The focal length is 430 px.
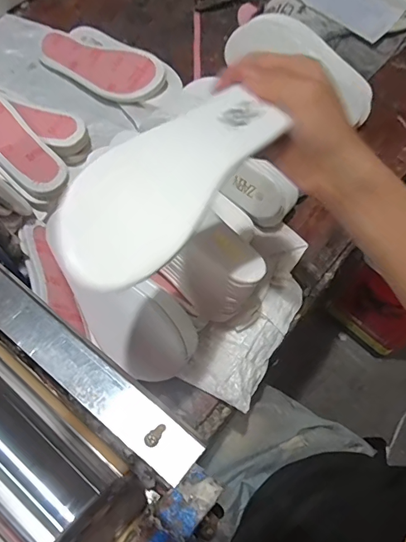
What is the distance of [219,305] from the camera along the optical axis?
0.49 meters

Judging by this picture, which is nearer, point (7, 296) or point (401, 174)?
point (7, 296)

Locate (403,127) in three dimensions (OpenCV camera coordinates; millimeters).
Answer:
(305, -212, 719)

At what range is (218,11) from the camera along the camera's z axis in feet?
2.70

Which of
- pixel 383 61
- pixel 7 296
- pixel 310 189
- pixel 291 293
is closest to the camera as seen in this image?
pixel 7 296

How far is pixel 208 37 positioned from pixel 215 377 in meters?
0.59

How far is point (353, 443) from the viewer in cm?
58.1

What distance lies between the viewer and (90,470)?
188mm

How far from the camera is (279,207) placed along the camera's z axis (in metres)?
0.57

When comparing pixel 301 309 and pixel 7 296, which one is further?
pixel 301 309

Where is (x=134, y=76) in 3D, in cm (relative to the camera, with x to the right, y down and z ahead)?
(-10.8, -29.3, 71.1)

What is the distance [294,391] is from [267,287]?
2.710 feet

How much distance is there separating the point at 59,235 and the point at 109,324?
224 millimetres

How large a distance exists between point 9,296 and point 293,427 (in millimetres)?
446

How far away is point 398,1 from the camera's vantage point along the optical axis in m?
0.80

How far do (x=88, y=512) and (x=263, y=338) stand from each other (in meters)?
0.39

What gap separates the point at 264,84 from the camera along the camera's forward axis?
1.183 ft

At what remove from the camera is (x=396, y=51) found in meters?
0.80

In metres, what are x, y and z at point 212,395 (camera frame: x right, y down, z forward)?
(0.011, 0.150, 0.503)

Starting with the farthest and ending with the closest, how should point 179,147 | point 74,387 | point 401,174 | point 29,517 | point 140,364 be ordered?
point 401,174 > point 140,364 > point 179,147 > point 74,387 > point 29,517

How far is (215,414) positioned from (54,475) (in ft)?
1.15

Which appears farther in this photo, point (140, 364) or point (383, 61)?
point (383, 61)

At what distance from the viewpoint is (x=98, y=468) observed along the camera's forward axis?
0.626 feet
